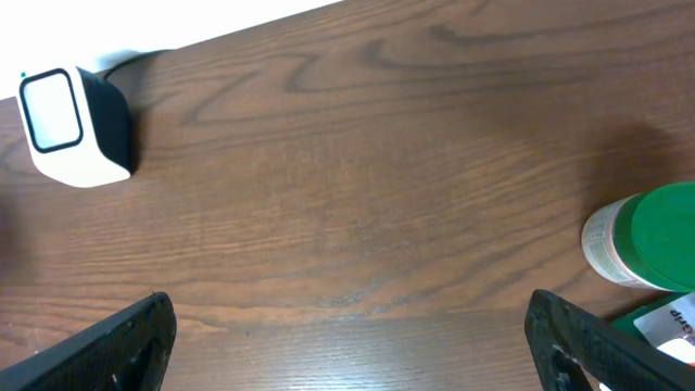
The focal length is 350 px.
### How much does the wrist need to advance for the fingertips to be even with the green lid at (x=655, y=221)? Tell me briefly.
Around 120mm forward.

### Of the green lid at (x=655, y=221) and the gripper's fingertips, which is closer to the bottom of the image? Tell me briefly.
The gripper's fingertips are nearer the bottom of the image than the green lid at (x=655, y=221).

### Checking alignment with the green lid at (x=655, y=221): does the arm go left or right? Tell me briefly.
Right.

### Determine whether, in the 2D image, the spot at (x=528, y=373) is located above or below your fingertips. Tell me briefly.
The spot at (x=528, y=373) appears below the fingertips in the 2D image.

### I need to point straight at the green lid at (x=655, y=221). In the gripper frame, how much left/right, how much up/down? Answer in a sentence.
Go 193mm right and 34mm down.

